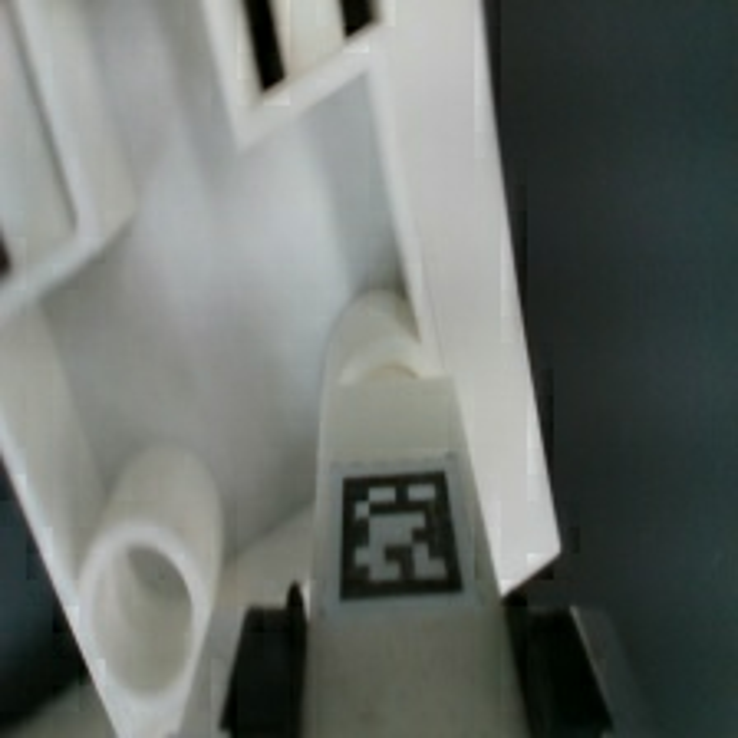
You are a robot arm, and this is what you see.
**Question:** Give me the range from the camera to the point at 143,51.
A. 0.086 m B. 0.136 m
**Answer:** B

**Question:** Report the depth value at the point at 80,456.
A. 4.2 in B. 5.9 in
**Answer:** B

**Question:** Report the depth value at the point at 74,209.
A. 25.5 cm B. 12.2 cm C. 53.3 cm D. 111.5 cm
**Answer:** B

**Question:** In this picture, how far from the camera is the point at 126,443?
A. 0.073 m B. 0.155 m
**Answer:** B

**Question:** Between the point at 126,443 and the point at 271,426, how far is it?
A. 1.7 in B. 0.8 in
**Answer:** A

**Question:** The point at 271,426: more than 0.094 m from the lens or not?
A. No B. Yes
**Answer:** B

